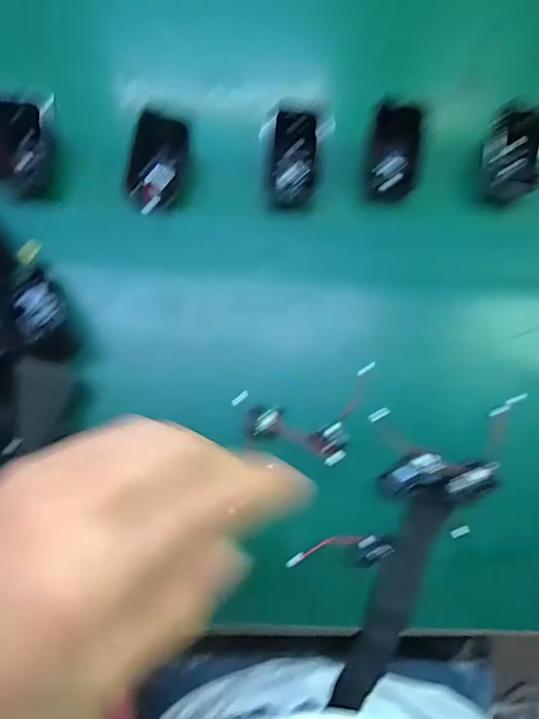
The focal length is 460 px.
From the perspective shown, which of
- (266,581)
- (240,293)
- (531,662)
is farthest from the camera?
(531,662)

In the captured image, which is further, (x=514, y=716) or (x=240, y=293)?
(x=514, y=716)

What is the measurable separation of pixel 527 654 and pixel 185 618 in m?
1.034

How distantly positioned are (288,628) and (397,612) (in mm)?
73

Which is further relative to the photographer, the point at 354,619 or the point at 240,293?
the point at 240,293

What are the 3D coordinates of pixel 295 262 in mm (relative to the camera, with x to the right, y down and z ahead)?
(23, -87, 411)

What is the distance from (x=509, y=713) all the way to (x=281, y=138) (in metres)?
1.160

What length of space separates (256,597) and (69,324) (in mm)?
228

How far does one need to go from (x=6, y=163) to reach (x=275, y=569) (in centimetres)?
36.2

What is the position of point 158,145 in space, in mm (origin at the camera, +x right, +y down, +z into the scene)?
(-87, -168, 362)

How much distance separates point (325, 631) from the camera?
0.304 m

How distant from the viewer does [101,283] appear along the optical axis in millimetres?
352

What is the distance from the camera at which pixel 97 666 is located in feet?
0.495

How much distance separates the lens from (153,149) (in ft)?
1.184

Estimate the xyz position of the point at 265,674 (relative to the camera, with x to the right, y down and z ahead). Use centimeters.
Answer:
(-0.3, 26.0, 38.1)

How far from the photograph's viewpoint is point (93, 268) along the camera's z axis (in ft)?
1.171

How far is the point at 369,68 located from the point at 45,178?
2.350 ft

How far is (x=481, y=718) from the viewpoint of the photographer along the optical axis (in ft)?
1.319

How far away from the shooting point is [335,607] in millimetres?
307

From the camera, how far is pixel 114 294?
0.351 meters

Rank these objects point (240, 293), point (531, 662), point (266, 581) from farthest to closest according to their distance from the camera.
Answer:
1. point (531, 662)
2. point (240, 293)
3. point (266, 581)

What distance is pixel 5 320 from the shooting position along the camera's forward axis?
317 millimetres

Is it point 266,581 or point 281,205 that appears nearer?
point 266,581
